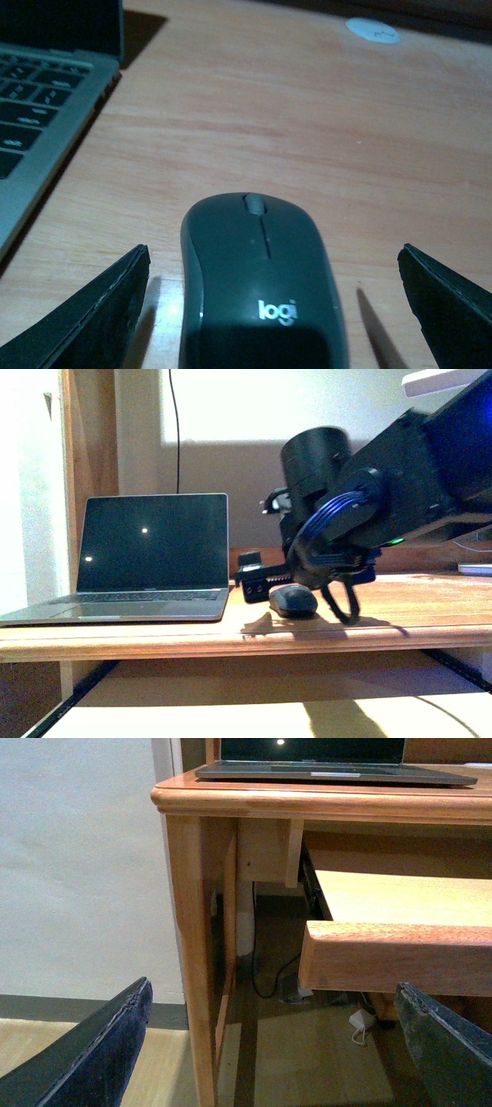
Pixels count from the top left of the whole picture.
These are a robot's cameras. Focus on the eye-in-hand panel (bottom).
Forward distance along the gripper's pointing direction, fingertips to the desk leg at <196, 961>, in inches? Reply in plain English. Along where the gripper points, the separation between its tips and the desk leg at <196, 961> is 10.7 inches.
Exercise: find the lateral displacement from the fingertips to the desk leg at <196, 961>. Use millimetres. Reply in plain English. The lateral shift required before the jaws line up with the desk leg at <196, 961> is 77 millimetres to the left.
